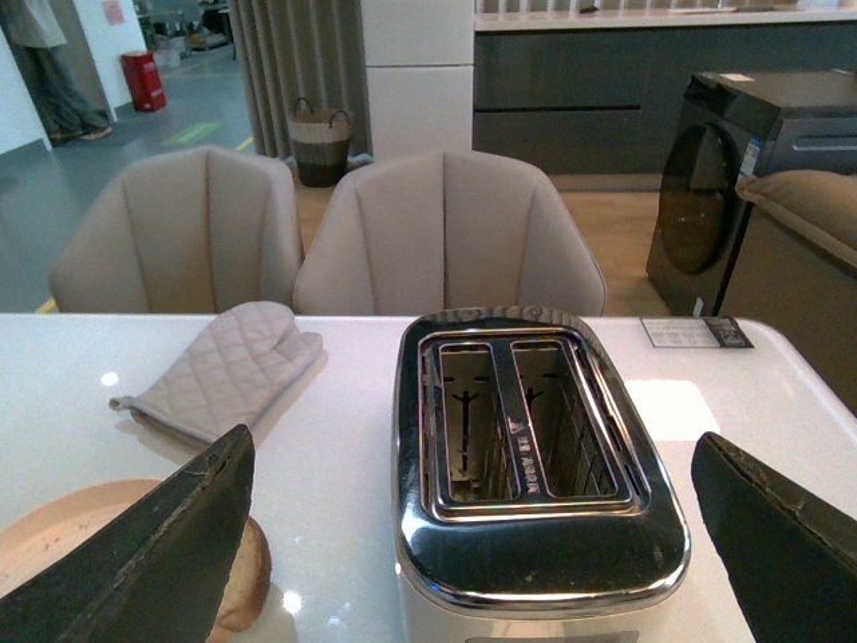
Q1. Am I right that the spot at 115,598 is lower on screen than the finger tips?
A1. yes

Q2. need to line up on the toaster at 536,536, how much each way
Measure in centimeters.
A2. 4.5cm right, 15.1cm down

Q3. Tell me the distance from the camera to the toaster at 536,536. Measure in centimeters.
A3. around 26.3cm

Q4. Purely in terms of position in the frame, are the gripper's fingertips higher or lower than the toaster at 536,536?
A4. higher

